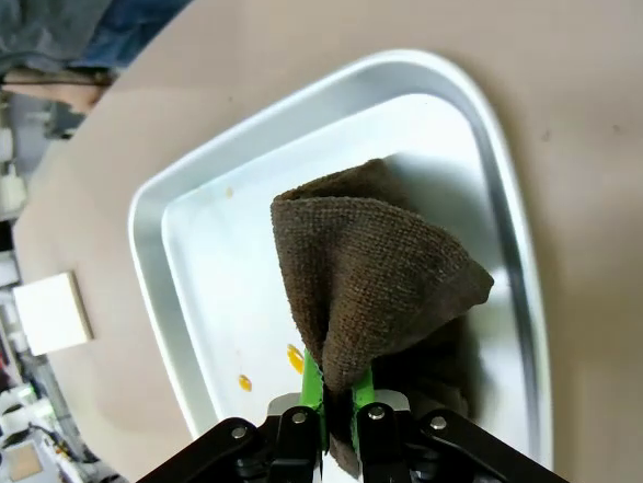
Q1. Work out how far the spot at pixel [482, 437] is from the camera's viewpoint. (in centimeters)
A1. 8.4

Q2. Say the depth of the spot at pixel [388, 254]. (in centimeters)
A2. 11.2

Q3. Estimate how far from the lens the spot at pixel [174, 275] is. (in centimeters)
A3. 32.8

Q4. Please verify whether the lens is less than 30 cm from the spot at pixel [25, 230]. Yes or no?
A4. No.

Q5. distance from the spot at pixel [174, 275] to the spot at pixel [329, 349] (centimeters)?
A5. 24.8

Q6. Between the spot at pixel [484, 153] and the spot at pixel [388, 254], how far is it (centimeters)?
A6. 8.5

